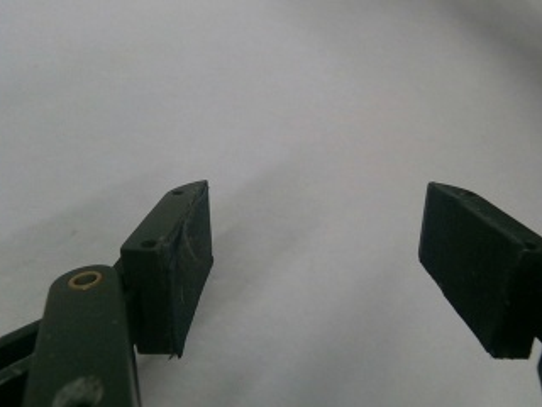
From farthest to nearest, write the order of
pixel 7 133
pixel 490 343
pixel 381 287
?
pixel 381 287
pixel 7 133
pixel 490 343

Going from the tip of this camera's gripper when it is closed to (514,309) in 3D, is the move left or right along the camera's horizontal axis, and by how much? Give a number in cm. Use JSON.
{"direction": "right", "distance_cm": 3.5}

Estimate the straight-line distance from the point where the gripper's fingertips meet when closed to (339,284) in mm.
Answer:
50

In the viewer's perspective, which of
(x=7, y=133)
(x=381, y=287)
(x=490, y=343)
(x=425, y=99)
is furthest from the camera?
(x=425, y=99)

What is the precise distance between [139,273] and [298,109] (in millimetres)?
130

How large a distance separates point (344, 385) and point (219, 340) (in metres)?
0.049

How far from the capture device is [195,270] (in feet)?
0.277

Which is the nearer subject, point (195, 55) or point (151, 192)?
point (151, 192)

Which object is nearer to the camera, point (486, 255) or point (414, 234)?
point (486, 255)

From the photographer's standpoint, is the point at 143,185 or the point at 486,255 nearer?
the point at 486,255

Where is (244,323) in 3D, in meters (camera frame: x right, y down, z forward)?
(-0.009, 0.042, 0.128)

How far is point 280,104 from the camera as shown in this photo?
17.4 cm

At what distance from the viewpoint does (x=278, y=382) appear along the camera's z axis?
12.4cm

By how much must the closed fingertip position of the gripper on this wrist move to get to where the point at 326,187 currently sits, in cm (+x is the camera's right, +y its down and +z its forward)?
(1.2, -0.9, 5.3)

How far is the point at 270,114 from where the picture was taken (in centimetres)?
16.9

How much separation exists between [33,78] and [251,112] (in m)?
0.084

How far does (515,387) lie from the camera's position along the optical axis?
0.158 m

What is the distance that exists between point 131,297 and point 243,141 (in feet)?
0.335

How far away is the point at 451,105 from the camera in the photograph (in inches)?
8.82

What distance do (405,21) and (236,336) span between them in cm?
22.9

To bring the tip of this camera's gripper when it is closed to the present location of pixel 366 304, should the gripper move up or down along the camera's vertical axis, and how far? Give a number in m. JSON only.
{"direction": "down", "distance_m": 0.039}

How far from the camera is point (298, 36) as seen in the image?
19.8cm

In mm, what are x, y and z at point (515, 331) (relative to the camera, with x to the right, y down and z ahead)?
(49, 26, 72)

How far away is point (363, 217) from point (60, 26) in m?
0.149

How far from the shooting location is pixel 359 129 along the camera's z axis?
18.7cm

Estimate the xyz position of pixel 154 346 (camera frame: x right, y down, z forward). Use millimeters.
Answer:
(-22, 27, 71)

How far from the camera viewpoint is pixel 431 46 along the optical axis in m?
0.242
